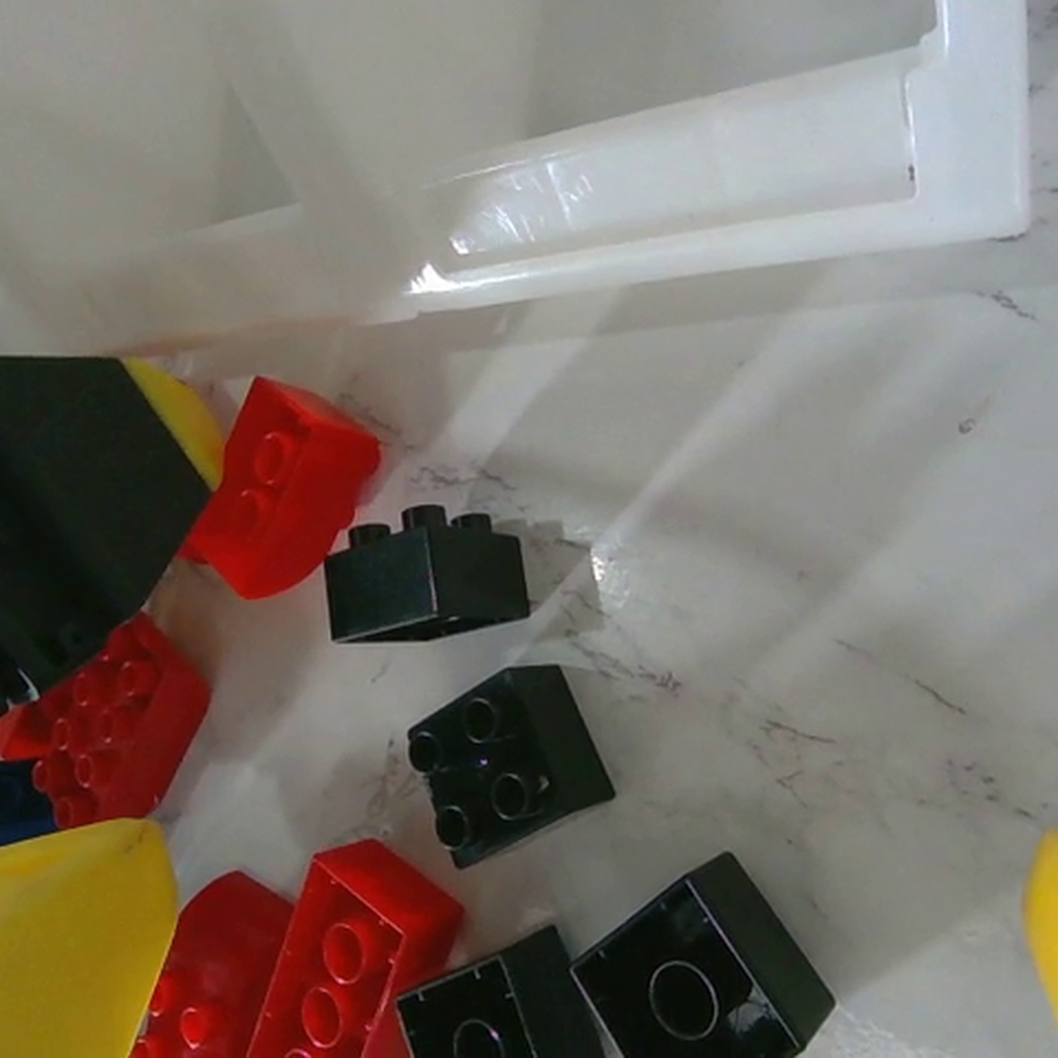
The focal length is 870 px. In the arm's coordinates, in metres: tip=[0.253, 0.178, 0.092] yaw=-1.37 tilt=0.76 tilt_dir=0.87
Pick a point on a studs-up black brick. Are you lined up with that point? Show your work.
Studs-up black brick: pixel (503, 759)
Where the gripper would land, going straight down: (820, 784)
Error right in the picture ≈ -0.058 m
Error up in the picture ≈ 0.004 m
Picture right, in the arm's axes = (cos(yaw), sin(yaw)) = (cos(-1.37), sin(-1.37)) = (0.199, -0.980)
Picture up, in the arm's axes = (-sin(yaw), cos(yaw)) = (0.980, 0.199)
Move = error right × picture right + error up × picture up = -0.058 × (0.199, -0.980) + 0.004 × (0.980, 0.199) = (-0.008, 0.058) m
Target = tip + move = (0.253, 0.178) + (-0.008, 0.058) = (0.245, 0.236) m
Distance to move = √((-0.008)² + 0.058²) = 0.059 m
Lined up (within 0.02 m)? 0.059 ≥ 0.02, so no
